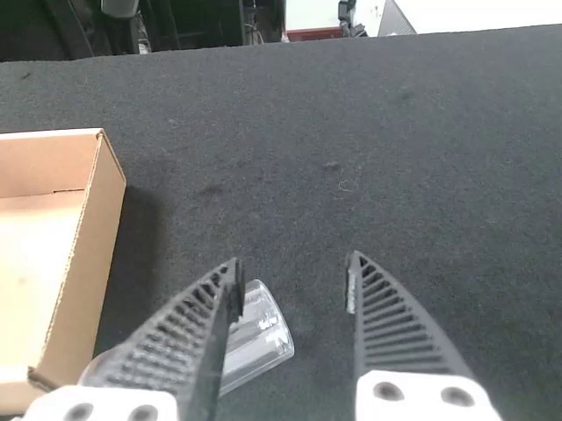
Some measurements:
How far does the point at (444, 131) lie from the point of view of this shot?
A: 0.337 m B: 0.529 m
A
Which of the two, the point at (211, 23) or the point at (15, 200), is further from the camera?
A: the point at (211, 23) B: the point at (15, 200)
A
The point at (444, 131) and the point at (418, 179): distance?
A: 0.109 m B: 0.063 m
B
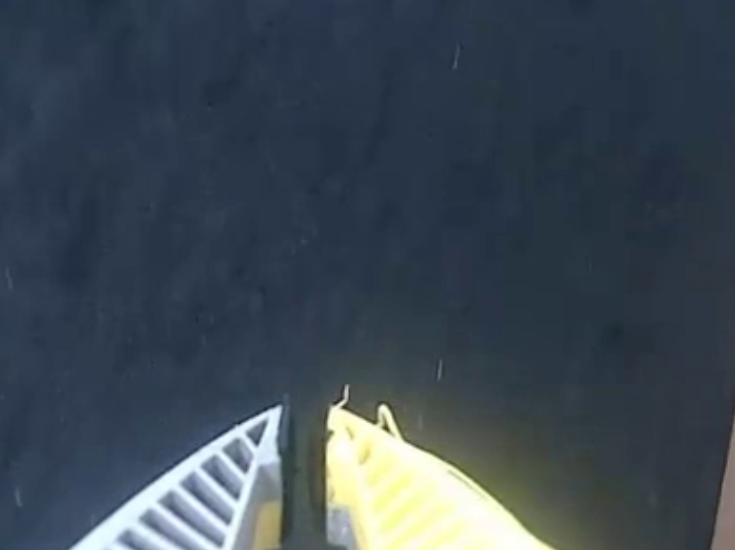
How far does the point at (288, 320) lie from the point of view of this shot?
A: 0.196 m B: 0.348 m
A
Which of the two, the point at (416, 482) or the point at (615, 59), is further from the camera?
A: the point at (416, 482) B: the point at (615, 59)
B
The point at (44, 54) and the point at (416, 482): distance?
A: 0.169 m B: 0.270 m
A
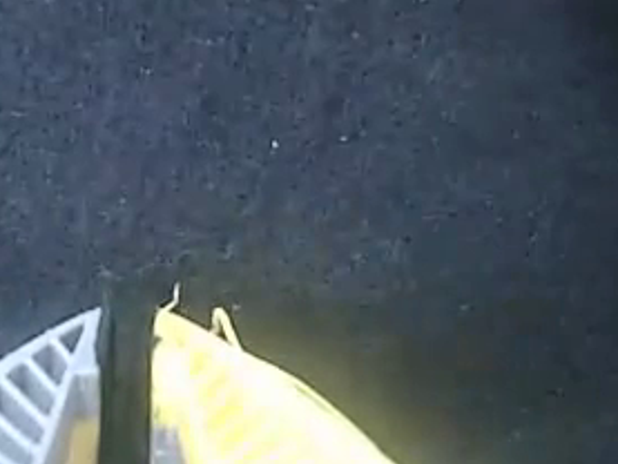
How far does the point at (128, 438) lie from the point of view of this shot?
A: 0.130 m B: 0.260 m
A
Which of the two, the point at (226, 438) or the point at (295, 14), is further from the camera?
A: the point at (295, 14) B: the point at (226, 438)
A
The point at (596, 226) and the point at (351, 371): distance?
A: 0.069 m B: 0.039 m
B
